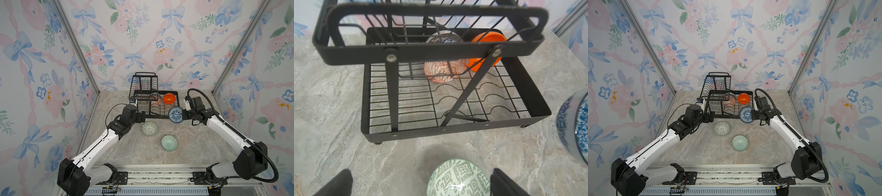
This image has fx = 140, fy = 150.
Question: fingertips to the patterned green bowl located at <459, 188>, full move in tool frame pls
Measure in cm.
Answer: 7.4 to the right, 19.7 down and 11.0 forward

